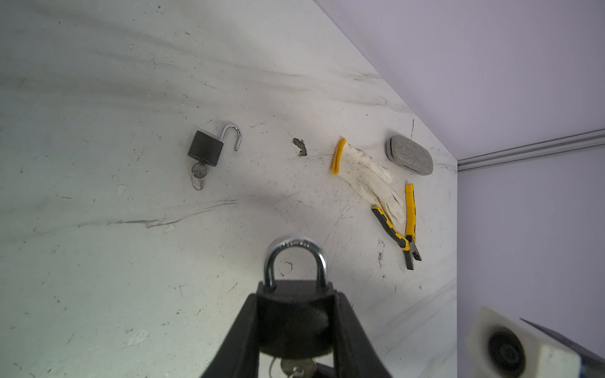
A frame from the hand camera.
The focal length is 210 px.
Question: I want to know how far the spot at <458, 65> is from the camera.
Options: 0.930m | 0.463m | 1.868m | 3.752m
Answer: 0.463m

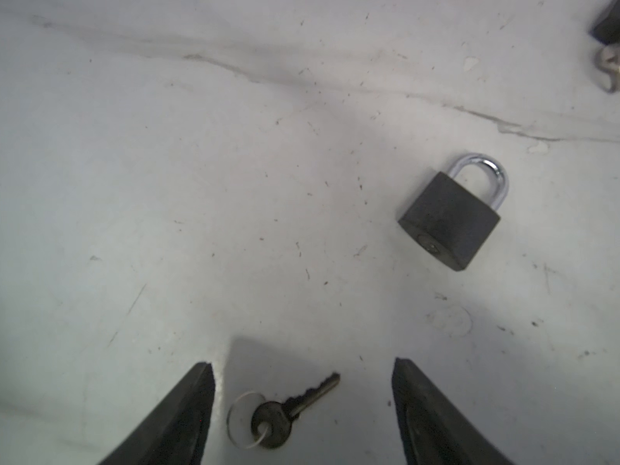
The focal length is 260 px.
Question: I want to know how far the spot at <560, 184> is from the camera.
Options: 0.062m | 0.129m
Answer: 0.129m

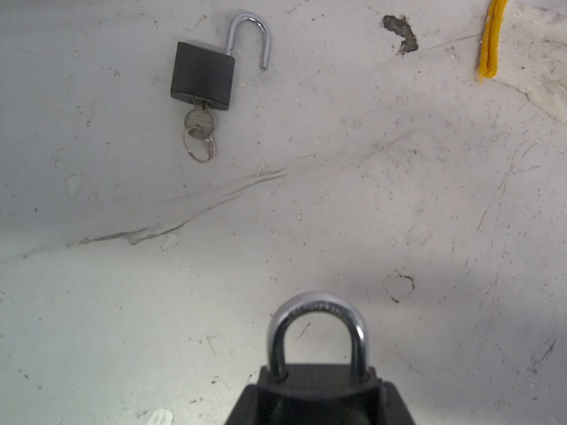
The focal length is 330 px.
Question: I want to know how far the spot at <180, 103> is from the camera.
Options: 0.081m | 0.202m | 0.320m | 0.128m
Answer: 0.202m

